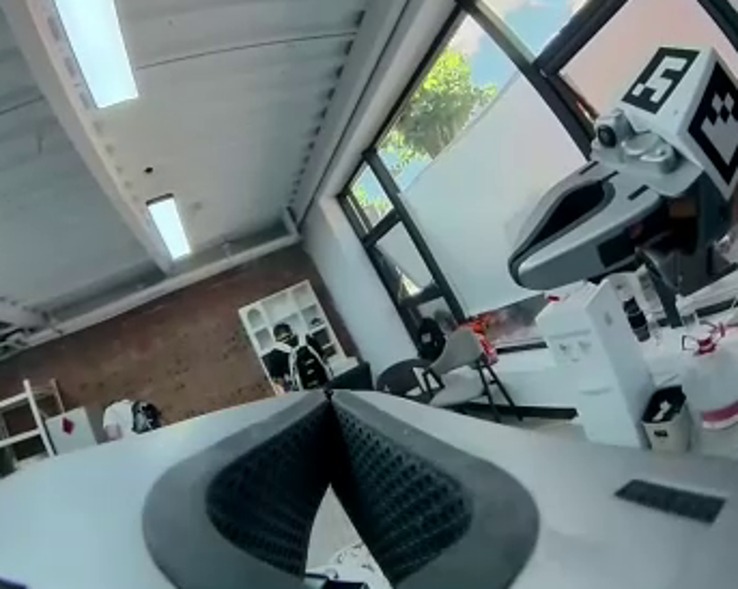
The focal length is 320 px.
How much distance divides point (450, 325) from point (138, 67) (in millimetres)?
3619

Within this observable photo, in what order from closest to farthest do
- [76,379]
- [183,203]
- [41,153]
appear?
[41,153] < [183,203] < [76,379]

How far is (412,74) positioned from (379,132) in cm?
77.8

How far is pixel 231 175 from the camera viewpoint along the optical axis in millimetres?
2978

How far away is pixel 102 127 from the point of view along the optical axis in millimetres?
1515

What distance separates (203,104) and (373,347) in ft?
12.458

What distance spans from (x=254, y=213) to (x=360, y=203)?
1.504 metres

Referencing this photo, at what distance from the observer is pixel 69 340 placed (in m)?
3.521

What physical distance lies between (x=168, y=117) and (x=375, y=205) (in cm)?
250.3

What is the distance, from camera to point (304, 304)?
4.794 metres

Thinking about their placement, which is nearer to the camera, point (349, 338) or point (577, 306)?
point (577, 306)

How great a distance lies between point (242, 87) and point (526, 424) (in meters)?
3.377

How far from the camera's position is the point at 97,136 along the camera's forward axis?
4.947 ft

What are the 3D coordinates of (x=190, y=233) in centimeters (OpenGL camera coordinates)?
(-229.1, 73.5, -372.8)

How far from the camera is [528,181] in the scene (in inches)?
83.83

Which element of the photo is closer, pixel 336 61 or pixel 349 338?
pixel 336 61

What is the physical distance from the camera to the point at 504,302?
9.542 feet

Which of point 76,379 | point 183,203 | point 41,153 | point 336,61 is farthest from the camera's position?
point 76,379

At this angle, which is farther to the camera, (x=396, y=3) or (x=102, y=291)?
(x=102, y=291)

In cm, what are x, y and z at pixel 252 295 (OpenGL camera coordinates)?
(-172.4, -4.9, -467.1)

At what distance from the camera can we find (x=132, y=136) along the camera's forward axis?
5.745ft

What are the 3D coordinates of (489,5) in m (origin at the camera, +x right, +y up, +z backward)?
(0.855, 1.825, -1.554)

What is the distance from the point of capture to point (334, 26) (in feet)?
5.854
